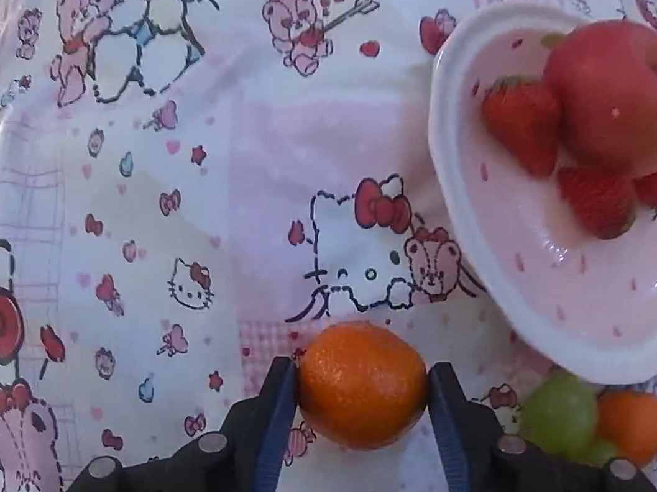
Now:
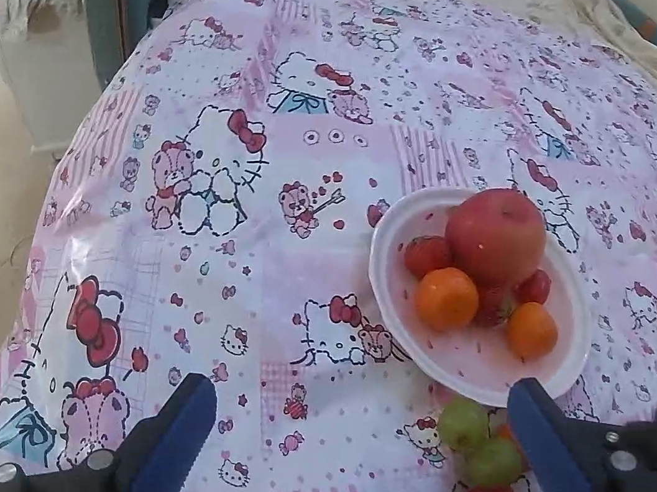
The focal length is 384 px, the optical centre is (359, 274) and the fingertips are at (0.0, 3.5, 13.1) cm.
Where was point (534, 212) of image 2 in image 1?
out of view
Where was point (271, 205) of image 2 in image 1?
[248, 25]
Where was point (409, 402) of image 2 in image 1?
[480, 360]
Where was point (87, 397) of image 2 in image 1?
[6, 413]
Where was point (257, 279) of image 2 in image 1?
[220, 167]
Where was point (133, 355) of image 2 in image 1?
[43, 337]
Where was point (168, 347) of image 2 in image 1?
[90, 314]
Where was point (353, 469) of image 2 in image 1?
out of view
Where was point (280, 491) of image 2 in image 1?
out of view
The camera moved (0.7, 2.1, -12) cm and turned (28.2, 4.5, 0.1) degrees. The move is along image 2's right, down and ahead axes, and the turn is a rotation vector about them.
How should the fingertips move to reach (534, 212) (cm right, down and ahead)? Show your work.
In image 1: out of view, so can't triangulate
Depth ~ 27.2 cm
Right of the camera ~ 13.5 cm
Down from the camera ~ -4.8 cm
From the fingertips = (right, down, depth) - fingertips = (13.5, -4.8, 27.2) - (0.0, 3.5, 13.1) = (13.5, -8.3, 14.1) cm
Between the fingers? no
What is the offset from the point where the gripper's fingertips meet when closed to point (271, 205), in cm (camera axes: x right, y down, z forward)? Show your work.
In image 1: (248, 25)
Lens distortion: too large to triangulate
Depth ~ 28.5 cm
Right of the camera ~ -6.8 cm
Down from the camera ~ -5.3 cm
From the fingertips = (right, down, depth) - fingertips = (-6.8, -5.3, 28.5) - (0.0, 3.5, 13.1) = (-6.8, -8.8, 15.4) cm
Between the fingers? no
